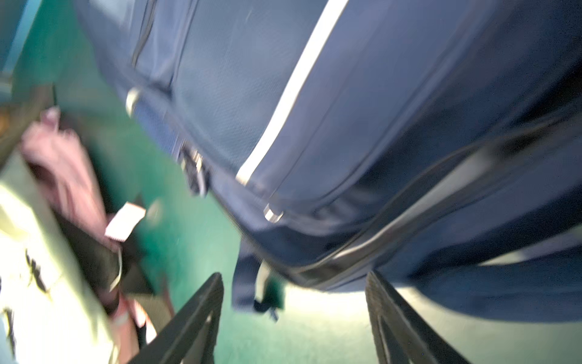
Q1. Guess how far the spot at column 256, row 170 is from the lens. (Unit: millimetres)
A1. 131 millimetres

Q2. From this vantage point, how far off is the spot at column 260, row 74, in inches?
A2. 5.0 inches

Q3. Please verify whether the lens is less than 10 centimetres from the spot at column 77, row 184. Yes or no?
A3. No

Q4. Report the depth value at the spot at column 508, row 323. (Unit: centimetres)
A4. 12.2 centimetres

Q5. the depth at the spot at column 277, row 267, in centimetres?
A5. 14.7 centimetres

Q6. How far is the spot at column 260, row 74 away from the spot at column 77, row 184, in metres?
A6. 0.371 metres

